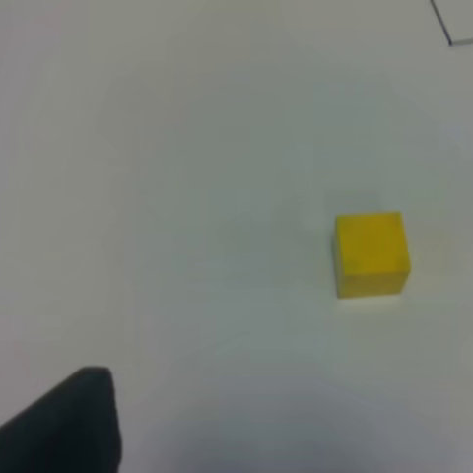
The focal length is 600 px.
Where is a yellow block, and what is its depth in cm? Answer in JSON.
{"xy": [371, 245], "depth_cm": 33.4}
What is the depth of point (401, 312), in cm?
35.9
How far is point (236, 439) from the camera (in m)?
0.325
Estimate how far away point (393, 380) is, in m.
0.341
